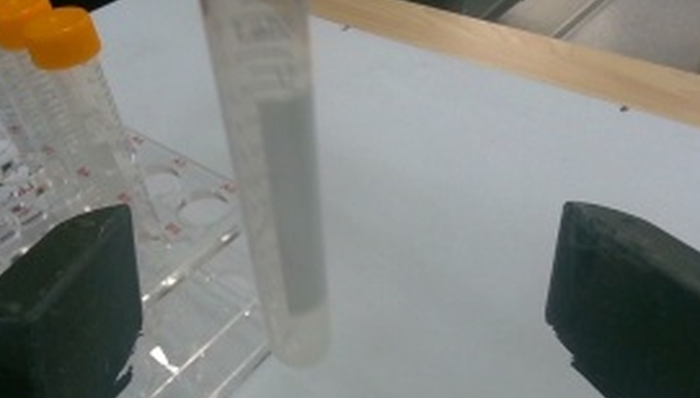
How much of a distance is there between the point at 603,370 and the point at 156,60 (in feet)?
1.236

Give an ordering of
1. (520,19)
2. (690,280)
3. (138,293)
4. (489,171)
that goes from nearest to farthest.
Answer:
(690,280) → (138,293) → (489,171) → (520,19)

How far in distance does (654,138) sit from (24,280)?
324mm

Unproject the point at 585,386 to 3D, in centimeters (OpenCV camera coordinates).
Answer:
(8.5, 6.8, 20.5)

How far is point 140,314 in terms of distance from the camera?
9.6 centimetres

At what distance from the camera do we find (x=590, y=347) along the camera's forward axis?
9.3cm

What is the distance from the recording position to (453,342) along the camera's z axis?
220mm

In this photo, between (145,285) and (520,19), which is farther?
(520,19)

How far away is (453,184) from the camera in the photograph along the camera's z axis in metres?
0.291

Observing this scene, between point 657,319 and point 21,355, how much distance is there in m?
0.084

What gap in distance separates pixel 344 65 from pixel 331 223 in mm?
152

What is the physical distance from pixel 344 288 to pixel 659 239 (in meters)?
0.164

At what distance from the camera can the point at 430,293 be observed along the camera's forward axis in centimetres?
23.8

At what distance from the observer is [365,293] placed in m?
0.239

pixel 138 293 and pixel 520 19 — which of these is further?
pixel 520 19

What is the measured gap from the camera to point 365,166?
0.996 feet

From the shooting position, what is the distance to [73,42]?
0.530 ft

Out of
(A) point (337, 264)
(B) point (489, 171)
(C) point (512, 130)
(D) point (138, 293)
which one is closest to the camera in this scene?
(D) point (138, 293)

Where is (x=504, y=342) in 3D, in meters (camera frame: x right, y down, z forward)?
(0.060, 0.056, 0.220)

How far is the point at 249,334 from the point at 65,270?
0.153 m

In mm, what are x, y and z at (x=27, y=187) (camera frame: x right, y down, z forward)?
(-114, -4, 190)

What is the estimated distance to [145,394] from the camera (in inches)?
7.62

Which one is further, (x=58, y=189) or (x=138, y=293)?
(x=58, y=189)
